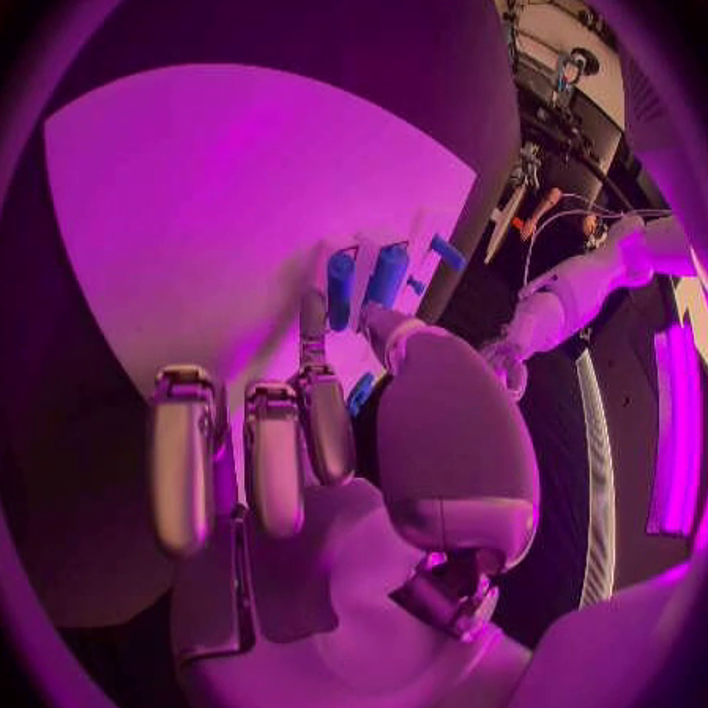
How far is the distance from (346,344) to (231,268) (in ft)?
0.495

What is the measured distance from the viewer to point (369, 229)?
14.3 centimetres

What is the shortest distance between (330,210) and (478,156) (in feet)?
0.878

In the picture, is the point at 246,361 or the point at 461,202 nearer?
the point at 246,361

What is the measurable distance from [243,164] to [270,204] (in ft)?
0.066

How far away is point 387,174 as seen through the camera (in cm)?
12.3

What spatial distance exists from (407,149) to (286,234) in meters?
0.102

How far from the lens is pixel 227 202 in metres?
0.066

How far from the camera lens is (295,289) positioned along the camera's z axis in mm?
124

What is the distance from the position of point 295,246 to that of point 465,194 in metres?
0.289

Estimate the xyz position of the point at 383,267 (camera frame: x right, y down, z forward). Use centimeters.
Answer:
(2.1, -4.8, 14.0)

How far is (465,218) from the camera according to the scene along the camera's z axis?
32.7 cm

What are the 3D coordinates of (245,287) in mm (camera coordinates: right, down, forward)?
(-54, -27, 95)

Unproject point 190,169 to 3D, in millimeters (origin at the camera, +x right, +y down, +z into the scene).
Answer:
(-55, -51, 48)

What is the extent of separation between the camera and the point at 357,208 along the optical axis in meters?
0.123

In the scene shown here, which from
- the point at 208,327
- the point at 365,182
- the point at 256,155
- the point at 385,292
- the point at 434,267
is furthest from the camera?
the point at 434,267

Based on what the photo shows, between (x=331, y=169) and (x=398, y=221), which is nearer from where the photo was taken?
(x=331, y=169)

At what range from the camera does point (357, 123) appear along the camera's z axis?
8.5 centimetres

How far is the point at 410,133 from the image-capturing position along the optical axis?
113 mm

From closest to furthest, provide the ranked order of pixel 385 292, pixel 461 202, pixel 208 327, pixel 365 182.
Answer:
pixel 208 327
pixel 365 182
pixel 385 292
pixel 461 202

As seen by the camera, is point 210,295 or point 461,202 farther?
point 461,202

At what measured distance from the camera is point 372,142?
9.9cm
